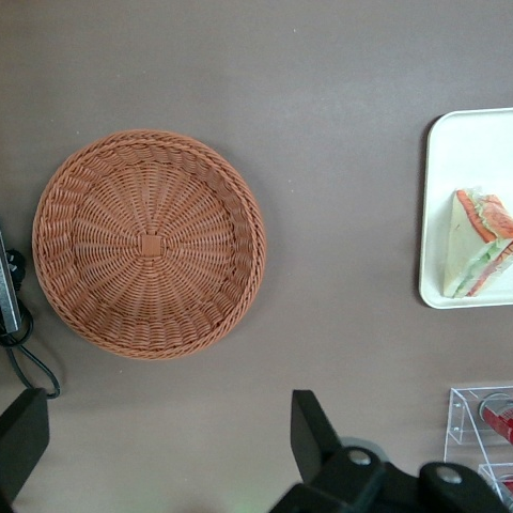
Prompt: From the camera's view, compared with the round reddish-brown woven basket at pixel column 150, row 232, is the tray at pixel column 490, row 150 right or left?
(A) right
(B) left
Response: (A)

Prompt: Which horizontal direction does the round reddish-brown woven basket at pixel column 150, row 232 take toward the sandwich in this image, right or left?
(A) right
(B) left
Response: (A)

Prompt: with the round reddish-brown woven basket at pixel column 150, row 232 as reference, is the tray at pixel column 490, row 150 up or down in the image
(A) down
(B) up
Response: (B)

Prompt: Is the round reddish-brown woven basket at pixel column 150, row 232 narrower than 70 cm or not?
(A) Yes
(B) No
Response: (A)

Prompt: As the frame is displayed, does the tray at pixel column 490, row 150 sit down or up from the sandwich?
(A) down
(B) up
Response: (B)

